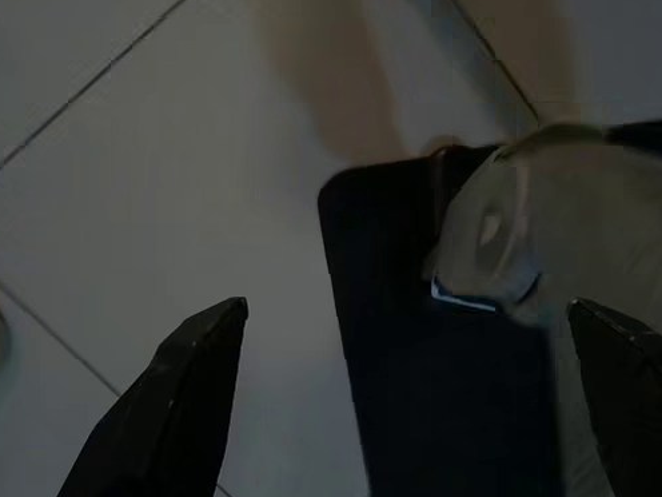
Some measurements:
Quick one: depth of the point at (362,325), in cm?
Maybe 63.8cm.
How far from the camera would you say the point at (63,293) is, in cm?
62.0cm.
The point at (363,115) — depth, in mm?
Roughly 599mm.
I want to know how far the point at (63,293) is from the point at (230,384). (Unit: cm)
Straight line: 59.0cm.
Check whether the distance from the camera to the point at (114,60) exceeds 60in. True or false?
false
